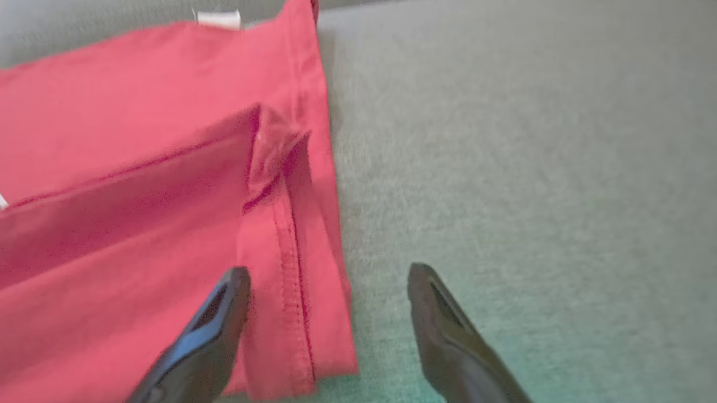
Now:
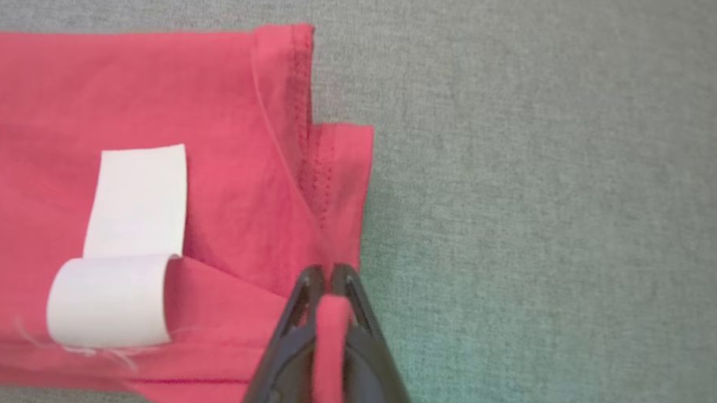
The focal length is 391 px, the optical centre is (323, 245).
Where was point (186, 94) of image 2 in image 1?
[306, 183]
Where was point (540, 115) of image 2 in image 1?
[614, 134]
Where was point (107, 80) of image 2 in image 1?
[225, 188]
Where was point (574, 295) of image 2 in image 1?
out of view
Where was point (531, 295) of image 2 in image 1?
[708, 290]
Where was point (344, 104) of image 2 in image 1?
[438, 166]
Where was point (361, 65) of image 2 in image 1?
[436, 132]
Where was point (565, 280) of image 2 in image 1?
out of view
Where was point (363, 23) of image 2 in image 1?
[421, 101]
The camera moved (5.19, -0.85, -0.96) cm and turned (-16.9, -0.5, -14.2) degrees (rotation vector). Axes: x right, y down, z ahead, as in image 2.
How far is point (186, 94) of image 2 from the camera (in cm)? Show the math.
In image 1: (306, 183)
Lens distortion: small
Without the rotation = (306, 183) rotated by (16.9, 0.5, 14.2) degrees = (340, 54)
Parallax in x = 340 - 186 = 154 px
Pixels from centre = 340 - 323 = 17 px
Depth = (focal length × move right - pixels from centre × move ahead) / parallax = (391 × 5.19 - 17 × (-0.96)) / 154 = (2029.29 - (-16.32)) / 154 = 2045.61 / 154 = 13.3 cm
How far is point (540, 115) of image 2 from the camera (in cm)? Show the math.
In image 1: (614, 134)
Lens distortion: small
Without the rotation = (614, 134) rotated by (16.9, 0.5, 14.2) degrees = (687, 84)
Parallax in x = 687 - 540 = 147 px
Pixels from centre = 687 - 323 = 364 px
Depth = (focal length × move right - pixels from centre × move ahead) / parallax = (391 × 5.19 - 364 × (-0.96)) / 147 = (2029.29 - (-349.44)) / 147 = 2378.73 / 147 = 16.2 cm
